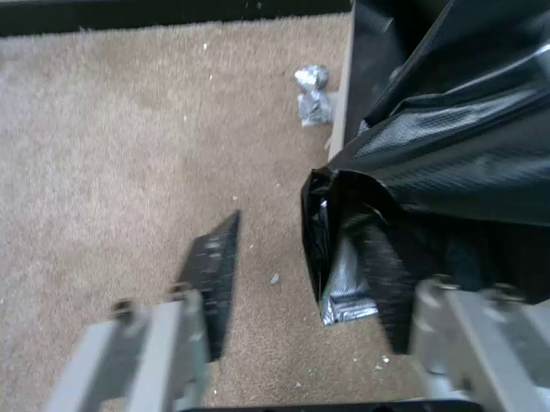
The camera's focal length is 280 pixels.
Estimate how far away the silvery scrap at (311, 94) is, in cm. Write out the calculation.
True size ≈ 5.2 cm
Opposite edges: (298, 96), (326, 93)
Size in pixels = √((326 − 298)² + (96 − 93)²) = 28 px
Depth = focal length × true size ÷ size in pixels = 280 × 5.2 ÷ 28 = 52.0 cm
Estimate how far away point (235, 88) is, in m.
0.509
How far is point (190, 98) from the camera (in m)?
0.497
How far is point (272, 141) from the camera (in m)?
0.472
